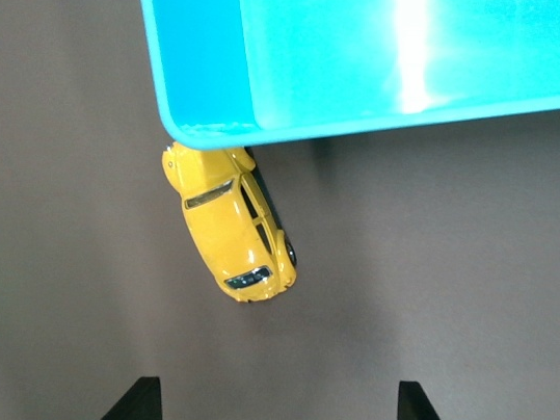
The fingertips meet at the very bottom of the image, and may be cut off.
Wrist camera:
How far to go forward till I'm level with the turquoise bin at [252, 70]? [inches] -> About 2.9 inches
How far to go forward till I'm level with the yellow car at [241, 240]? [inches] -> About 2.4 inches
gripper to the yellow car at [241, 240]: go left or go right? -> Left
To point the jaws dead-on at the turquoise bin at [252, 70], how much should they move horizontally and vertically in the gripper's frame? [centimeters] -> 1.9 centimeters to the left / 15.7 centimeters up
